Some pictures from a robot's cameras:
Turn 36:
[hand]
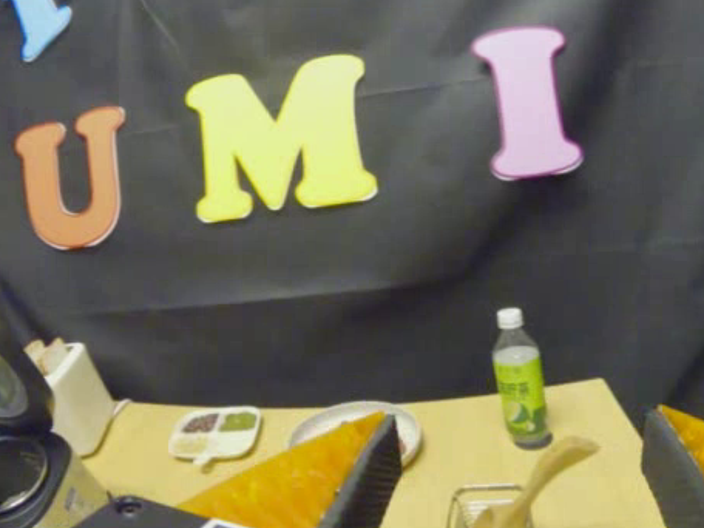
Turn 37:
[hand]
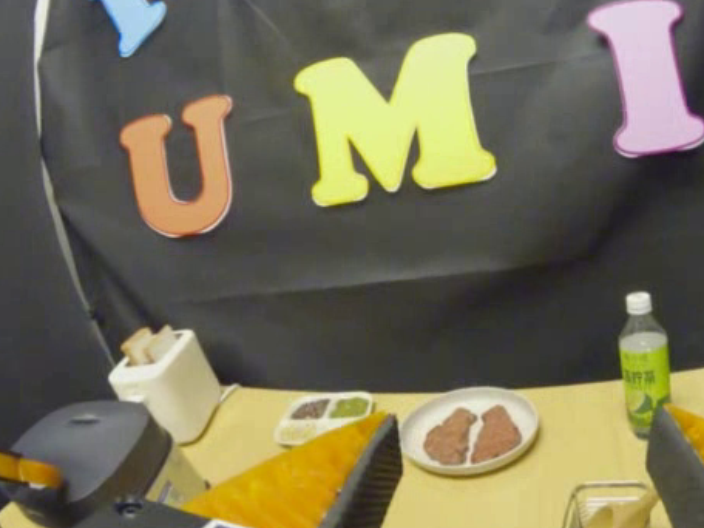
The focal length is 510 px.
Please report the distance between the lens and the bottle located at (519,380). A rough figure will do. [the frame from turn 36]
roughly 23 inches
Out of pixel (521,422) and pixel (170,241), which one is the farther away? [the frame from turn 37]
pixel (170,241)
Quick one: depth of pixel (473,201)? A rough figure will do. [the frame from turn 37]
roughly 34 inches
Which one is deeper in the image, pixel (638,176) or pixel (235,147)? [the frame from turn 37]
pixel (235,147)
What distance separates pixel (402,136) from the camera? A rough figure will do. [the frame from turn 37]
roughly 35 inches
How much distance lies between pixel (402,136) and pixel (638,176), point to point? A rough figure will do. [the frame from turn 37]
roughly 17 inches
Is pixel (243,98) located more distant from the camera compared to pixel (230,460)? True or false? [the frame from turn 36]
true
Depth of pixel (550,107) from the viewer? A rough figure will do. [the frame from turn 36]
roughly 32 inches
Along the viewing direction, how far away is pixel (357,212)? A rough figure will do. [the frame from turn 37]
roughly 37 inches
